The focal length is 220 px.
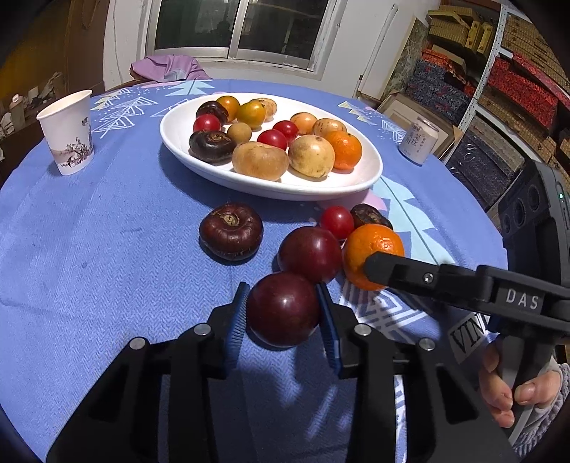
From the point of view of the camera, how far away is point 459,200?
315 millimetres

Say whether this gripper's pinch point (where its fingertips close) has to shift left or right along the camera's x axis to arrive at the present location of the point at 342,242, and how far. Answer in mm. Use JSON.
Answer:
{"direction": "right", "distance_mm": 47}

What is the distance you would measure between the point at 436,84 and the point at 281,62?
3.528ft

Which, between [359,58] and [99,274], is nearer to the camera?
[99,274]

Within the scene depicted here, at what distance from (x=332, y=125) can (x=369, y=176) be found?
0.08m

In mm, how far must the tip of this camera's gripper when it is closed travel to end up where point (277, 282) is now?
30

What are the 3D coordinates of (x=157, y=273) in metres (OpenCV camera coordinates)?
(-0.078, 0.024, 0.121)

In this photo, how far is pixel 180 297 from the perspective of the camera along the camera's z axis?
0.12 meters

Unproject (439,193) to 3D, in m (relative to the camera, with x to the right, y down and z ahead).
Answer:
(0.277, -0.072, 0.307)

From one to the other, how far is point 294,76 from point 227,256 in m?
1.42

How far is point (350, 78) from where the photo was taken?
1.17 m

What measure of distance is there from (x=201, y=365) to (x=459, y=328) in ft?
0.70

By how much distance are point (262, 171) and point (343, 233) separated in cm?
7.7

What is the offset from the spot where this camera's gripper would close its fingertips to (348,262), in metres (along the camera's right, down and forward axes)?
(0.043, -0.017, 0.005)

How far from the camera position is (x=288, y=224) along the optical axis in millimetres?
176

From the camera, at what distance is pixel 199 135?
0.18 m

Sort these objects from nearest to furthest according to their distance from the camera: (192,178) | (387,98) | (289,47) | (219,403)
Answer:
1. (219,403)
2. (192,178)
3. (289,47)
4. (387,98)

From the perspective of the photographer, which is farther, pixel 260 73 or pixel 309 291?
pixel 260 73

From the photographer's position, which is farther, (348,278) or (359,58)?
(359,58)

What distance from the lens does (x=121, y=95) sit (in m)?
0.32

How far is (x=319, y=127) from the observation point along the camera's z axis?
0.24 meters

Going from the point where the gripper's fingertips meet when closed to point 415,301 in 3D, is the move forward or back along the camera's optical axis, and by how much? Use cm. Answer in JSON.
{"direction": "forward", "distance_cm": 2.3}

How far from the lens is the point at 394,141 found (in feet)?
1.38

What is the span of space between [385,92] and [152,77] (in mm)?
1512

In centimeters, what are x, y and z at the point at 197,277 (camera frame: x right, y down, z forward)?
(-5.3, 2.7, 12.8)

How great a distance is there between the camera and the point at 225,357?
67 mm

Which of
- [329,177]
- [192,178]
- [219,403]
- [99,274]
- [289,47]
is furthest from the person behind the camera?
[289,47]
